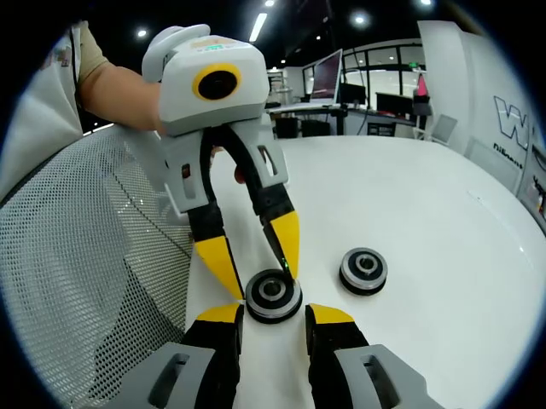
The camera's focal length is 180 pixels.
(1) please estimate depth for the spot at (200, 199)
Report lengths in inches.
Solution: Somewhere near 4.3 in.
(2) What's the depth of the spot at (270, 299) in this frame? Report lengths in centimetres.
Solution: 11.7 cm, roughly.
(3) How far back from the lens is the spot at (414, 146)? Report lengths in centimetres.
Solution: I'd estimate 51.2 cm.
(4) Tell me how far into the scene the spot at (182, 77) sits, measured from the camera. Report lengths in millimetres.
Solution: It's 69 mm away.
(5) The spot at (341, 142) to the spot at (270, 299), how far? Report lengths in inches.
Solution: Just about 20.6 in.
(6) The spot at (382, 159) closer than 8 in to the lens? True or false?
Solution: False
